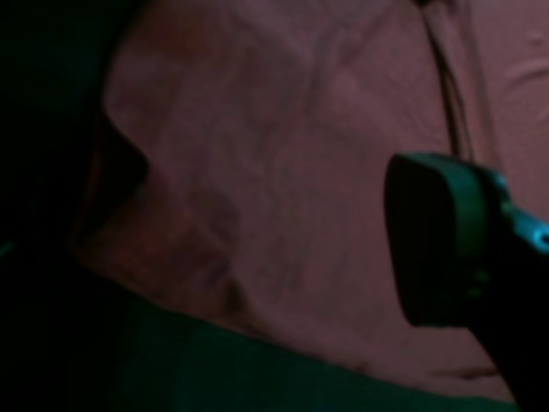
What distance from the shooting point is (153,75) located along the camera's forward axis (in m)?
0.116

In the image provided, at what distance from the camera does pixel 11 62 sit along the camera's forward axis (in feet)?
0.308

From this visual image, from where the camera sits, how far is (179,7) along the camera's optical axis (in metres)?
0.119

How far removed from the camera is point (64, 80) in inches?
3.99

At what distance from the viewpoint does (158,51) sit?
4.59 inches

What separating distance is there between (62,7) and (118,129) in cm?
3.3

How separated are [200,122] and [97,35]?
37mm

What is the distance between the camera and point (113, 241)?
0.107 m

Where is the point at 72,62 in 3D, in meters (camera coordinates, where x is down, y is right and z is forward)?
(-0.037, -0.052, 0.102)

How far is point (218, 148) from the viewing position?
0.427 feet

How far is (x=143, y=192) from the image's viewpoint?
0.110m

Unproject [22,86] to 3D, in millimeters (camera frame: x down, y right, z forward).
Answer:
(-29, -61, 96)

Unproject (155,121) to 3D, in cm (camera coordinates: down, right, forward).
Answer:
(-2.4, -3.4, 11.6)

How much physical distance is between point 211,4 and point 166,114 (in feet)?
0.126

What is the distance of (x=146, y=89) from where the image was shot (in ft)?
0.376
